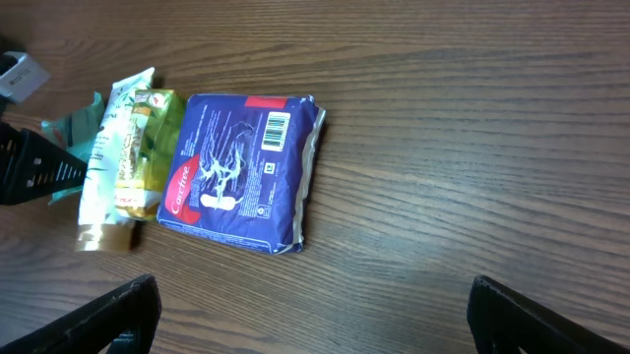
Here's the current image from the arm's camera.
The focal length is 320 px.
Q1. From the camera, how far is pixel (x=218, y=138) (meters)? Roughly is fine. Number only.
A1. 0.27

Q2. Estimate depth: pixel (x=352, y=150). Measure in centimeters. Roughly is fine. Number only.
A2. 29

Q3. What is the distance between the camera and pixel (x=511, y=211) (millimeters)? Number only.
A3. 241

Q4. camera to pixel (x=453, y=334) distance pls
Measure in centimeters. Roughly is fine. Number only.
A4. 24

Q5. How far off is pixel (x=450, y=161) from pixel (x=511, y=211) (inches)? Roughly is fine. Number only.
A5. 2

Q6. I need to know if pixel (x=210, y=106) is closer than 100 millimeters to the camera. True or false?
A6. false

